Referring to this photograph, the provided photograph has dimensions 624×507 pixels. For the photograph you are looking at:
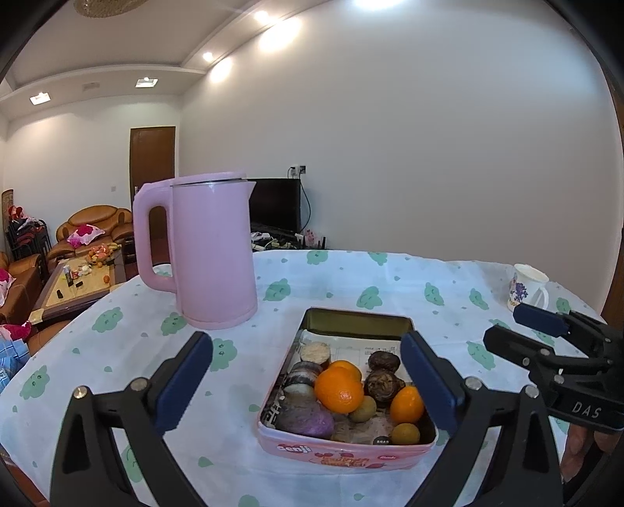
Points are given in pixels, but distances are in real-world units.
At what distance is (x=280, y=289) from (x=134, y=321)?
0.28 m

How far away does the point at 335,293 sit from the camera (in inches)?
17.84

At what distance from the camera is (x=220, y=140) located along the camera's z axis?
256.0 centimetres

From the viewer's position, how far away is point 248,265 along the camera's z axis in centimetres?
36.5

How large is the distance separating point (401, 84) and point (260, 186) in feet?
4.74

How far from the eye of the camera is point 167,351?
275 millimetres

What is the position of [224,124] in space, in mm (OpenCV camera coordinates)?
(-992, -1738, 2436)

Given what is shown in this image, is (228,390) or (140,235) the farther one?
(140,235)

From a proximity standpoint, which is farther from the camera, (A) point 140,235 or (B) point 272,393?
(A) point 140,235

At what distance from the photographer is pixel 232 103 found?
7.399 feet

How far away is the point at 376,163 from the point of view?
1.45 m

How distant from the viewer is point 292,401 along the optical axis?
18.1 centimetres

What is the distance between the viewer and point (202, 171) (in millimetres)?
2974

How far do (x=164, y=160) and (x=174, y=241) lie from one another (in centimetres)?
425.1

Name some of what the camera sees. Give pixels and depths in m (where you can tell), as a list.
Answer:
- purple fruit (305, 421): 0.157 m
- tall pink kettle (213, 250): 0.312 m
- white printed mug (527, 289)
- pink tin box (343, 454): 0.141 m

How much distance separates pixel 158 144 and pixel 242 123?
7.193 feet

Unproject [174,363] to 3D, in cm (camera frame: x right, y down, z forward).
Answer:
(-5.1, 3.8, 7.8)

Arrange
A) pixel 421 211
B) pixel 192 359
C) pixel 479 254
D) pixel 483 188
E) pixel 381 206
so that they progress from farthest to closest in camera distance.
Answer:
pixel 381 206, pixel 421 211, pixel 479 254, pixel 483 188, pixel 192 359
